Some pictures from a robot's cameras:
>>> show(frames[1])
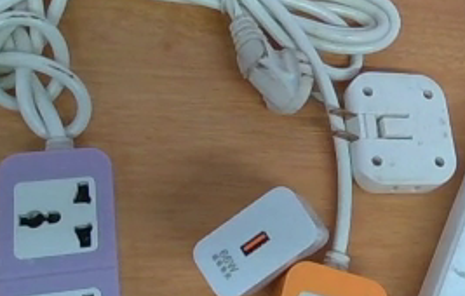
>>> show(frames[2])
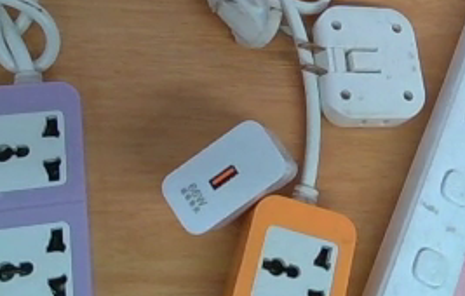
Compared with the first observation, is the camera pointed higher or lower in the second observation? Lower
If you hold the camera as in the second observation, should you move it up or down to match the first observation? Up
